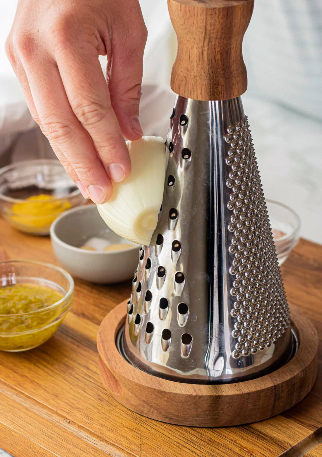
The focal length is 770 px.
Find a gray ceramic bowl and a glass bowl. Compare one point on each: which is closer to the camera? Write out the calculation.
Gray ceramic bowl: at (89, 259), depth ≈ 62.3 cm
Glass bowl: at (283, 228), depth ≈ 71.2 cm
Depths: 62.3 < 71.2
Closer: gray ceramic bowl
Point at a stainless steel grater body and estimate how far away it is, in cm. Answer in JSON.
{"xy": [208, 260], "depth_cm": 45.9}
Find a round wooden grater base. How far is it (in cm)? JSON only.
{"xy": [206, 395], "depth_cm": 46.0}
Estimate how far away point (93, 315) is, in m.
0.604
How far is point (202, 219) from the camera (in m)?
0.455
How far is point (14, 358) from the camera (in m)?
0.550
